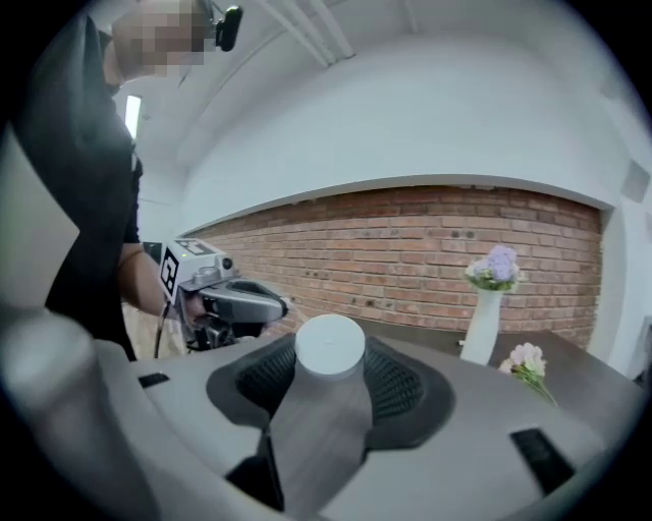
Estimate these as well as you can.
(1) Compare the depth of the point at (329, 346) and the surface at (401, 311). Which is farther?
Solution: surface at (401, 311)
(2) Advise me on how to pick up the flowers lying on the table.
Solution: Gently, by the green stems.
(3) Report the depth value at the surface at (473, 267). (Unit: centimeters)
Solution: 34.8
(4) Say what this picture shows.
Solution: A fisheye view shows a person in dark clothing holding a gripper device beside a table with flowers, in front of a brick wall.
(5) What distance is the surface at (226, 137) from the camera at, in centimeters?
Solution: 131.6
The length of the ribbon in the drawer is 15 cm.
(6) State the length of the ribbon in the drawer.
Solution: 15 cm
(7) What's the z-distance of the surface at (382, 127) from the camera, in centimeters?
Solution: 60.4
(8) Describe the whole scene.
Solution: A person in dark clothing stands on the left, holding a device with black-and-white markers on it near a light-colored surface. On the right, a white vase holds purple and white flowers, and a few pale flowers lie on the table beside it. Behind them is a red brick wall set into a white wall.
